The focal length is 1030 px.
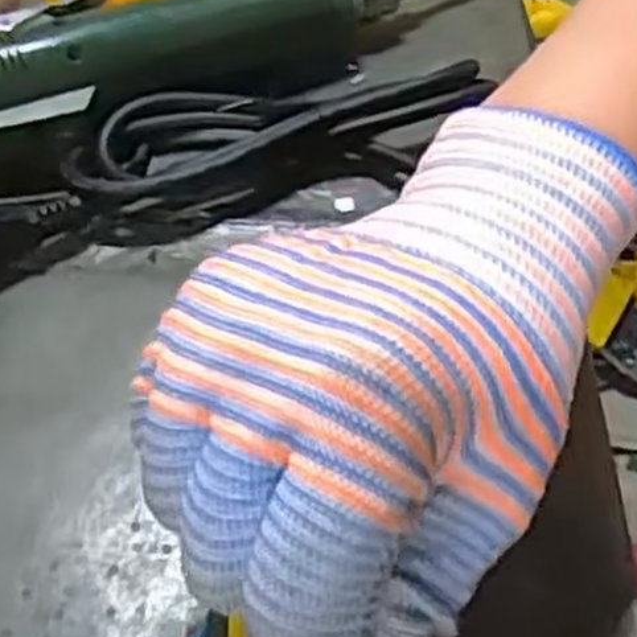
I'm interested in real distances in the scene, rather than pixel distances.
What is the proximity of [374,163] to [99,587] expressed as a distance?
7.34 inches

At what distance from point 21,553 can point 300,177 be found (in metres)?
0.170

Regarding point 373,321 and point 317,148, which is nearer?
point 373,321

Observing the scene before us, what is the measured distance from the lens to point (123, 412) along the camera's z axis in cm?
32.2

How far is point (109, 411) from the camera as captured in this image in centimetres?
32.3

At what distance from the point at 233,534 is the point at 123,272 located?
0.181 m

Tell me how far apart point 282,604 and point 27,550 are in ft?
0.445

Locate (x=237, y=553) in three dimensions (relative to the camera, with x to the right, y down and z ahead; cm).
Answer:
(-1.5, 4.2, 19.5)

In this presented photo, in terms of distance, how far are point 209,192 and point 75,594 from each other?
155 mm

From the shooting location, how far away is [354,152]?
391 millimetres

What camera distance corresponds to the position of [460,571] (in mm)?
211

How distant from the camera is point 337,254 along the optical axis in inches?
8.58

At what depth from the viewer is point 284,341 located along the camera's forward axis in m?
0.196

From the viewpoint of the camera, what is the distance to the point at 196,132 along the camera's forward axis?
397 millimetres

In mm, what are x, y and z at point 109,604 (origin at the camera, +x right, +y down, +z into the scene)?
(-56, 75, 284)

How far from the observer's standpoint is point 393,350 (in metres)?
0.187

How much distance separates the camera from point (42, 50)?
1.229 ft

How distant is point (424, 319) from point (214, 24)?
9.52 inches

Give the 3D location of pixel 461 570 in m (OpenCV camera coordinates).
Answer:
(0.028, 0.049, 0.211)
